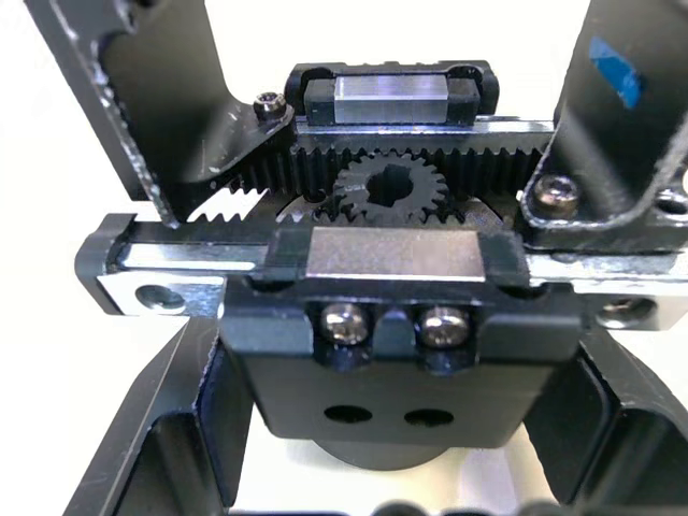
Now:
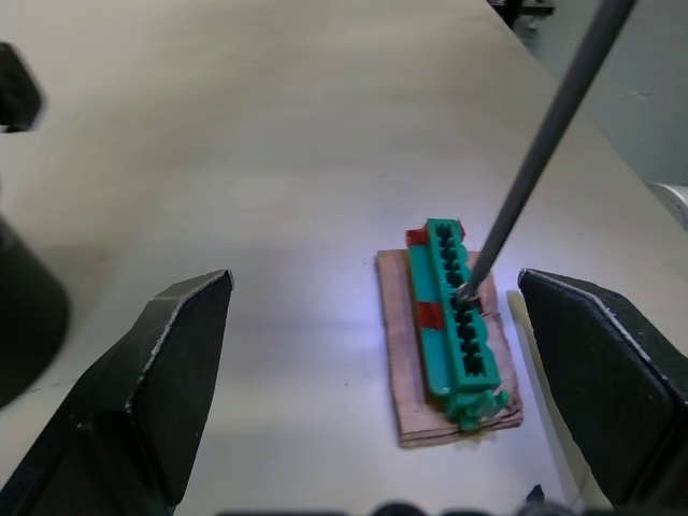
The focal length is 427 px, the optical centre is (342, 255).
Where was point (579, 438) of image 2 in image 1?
on the gripper
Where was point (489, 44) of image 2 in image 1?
out of view
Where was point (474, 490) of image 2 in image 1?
out of view
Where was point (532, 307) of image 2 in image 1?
on the gripper
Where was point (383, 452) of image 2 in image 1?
out of view
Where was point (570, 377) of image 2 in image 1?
on the gripper
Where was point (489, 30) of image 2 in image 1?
out of view
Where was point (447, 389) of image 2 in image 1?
moved
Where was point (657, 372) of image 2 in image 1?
on the gripper
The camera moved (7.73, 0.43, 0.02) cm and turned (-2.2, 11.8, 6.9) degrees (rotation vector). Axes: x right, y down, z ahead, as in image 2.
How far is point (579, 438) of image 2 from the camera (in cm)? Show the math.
In image 1: it moves with the camera, so can't triangulate
Estimated depth ≈ 7.7 cm
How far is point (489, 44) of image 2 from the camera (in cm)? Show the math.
In image 1: out of view, so can't triangulate
Estimated depth ≈ 18.3 cm
